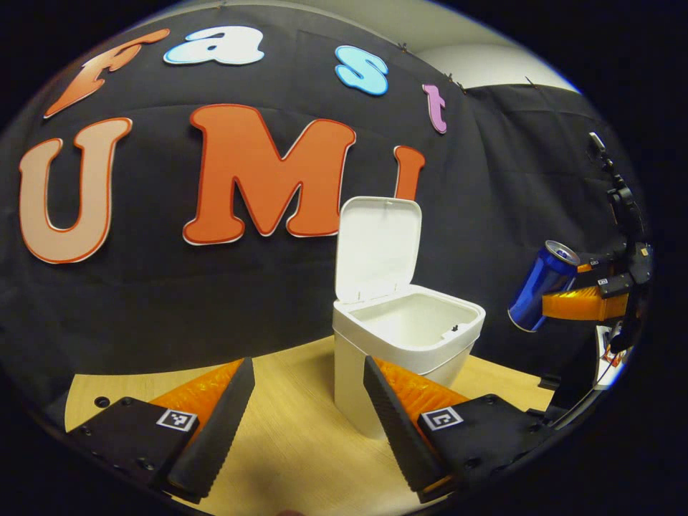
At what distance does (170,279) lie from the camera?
0.33 m

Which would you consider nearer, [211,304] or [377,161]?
[211,304]

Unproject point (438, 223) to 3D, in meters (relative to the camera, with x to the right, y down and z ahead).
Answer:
(0.386, -0.154, 0.862)

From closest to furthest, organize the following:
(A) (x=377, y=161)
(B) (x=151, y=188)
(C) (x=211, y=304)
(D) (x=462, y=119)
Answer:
(B) (x=151, y=188) < (C) (x=211, y=304) < (A) (x=377, y=161) < (D) (x=462, y=119)

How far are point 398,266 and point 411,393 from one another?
38.0 cm

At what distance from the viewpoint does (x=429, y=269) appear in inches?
34.60

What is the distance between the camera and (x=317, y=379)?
1.568ft

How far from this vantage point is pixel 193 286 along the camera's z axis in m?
0.36

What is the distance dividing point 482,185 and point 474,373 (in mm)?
976

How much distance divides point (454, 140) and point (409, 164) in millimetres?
471

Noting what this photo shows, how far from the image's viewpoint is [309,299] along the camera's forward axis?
55.0 centimetres

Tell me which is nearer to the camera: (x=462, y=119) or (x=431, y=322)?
(x=431, y=322)

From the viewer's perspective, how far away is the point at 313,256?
20.58 inches

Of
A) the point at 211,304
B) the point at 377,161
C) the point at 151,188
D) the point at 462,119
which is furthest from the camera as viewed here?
the point at 462,119

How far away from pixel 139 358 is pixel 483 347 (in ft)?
4.70

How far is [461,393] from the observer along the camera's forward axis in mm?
412

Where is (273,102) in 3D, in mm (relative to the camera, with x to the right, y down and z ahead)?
(-131, -376, 363)

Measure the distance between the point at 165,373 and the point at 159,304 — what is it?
24.9 centimetres

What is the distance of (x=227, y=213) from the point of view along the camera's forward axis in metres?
0.37

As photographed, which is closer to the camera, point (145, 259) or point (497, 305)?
point (145, 259)

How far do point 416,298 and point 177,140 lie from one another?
59.4 cm

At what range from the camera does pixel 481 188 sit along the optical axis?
3.195ft

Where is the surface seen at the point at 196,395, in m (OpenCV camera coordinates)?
(-0.070, 0.078, 0.076)
